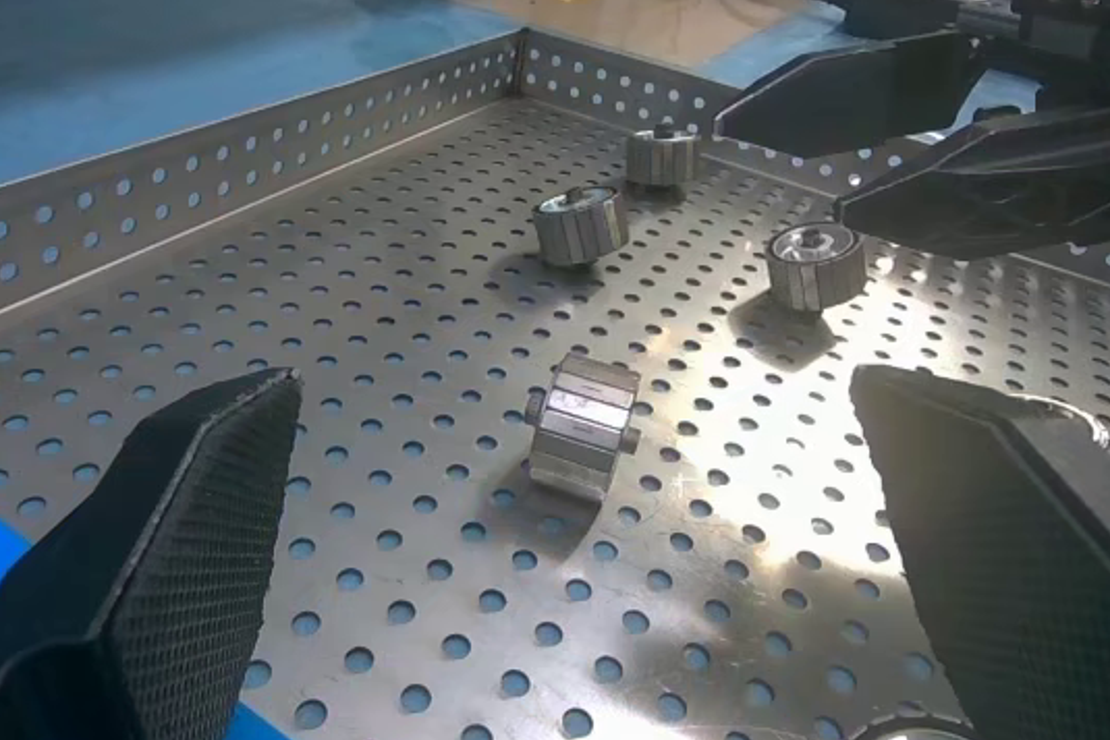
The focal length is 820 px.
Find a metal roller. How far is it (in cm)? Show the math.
Location: (581, 224)
Edges: (538, 233), (626, 217)
Size in the image = √((626 − 538)² + (233 − 217)²) = 89 px
Physical size ≈ 3.5 cm
Distance = focal length × physical size / size in the image = 820 × 3.5 / 89 = 32.2 cm
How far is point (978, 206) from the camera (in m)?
0.167
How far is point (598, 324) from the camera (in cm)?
29.8
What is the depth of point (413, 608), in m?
0.191
